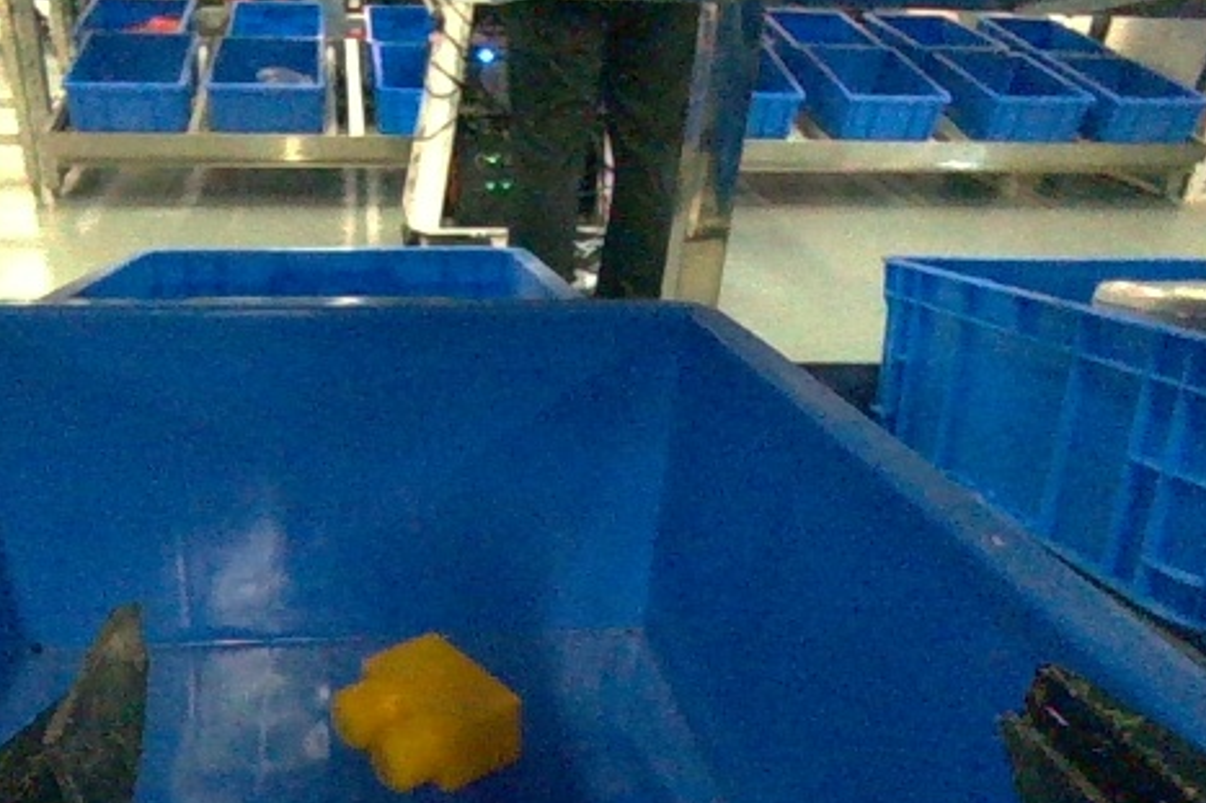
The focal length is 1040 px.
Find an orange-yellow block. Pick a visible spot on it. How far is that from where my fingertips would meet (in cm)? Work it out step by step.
Where the fingertips would meet: pixel (564, 720), depth ≈ 10.0 cm
Orange-yellow block: pixel (432, 719), depth ≈ 41.5 cm
Ahead = object depth - fingertip depth = 41.5 - 10.0 = 31.5 cm
Right of the fingertips ≈ -2.5 cm
Down from the fingertips ≈ 7.1 cm
Straight-line distance = √(ahead² + right² + down²) = √(31.5² + (-2.5)² + 7.1²) = 32.4 cm
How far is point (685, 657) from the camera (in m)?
0.463
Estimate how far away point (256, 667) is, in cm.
49.3
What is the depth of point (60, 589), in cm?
49.4
